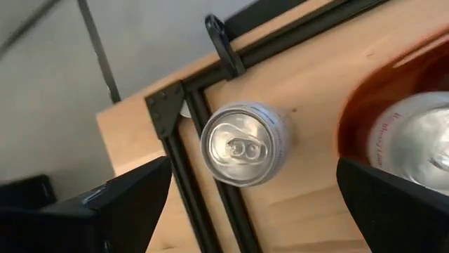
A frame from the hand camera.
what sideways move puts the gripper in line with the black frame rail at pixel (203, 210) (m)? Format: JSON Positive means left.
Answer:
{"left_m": 0.041}
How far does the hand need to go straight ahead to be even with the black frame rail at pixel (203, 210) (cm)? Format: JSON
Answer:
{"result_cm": 15.2}
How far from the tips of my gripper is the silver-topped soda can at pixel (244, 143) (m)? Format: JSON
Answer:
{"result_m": 0.035}
